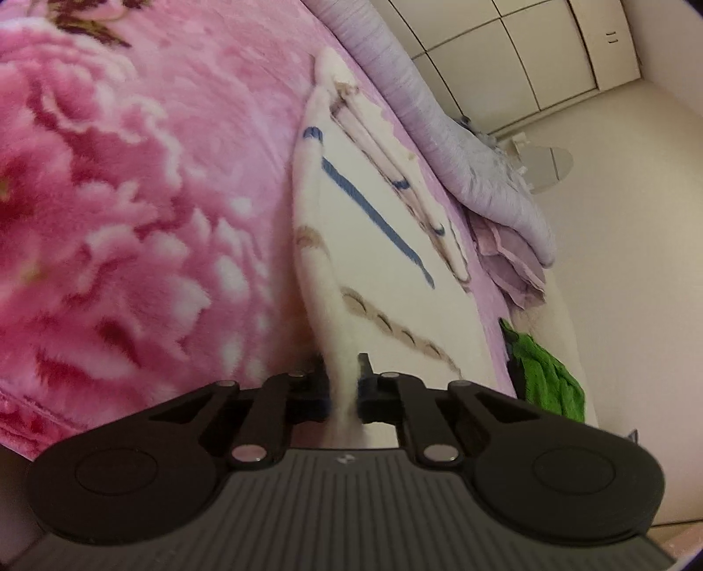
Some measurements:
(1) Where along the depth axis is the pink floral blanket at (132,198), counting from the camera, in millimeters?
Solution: The depth is 98 millimeters.
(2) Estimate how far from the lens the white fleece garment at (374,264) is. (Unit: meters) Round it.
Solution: 0.25 meters.
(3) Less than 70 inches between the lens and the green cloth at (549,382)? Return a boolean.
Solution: true
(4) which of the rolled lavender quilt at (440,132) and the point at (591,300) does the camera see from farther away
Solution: It would be the point at (591,300).
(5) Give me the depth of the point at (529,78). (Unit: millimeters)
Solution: Approximately 1631 millimeters.
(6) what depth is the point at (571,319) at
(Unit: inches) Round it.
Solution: About 50 inches from the camera.
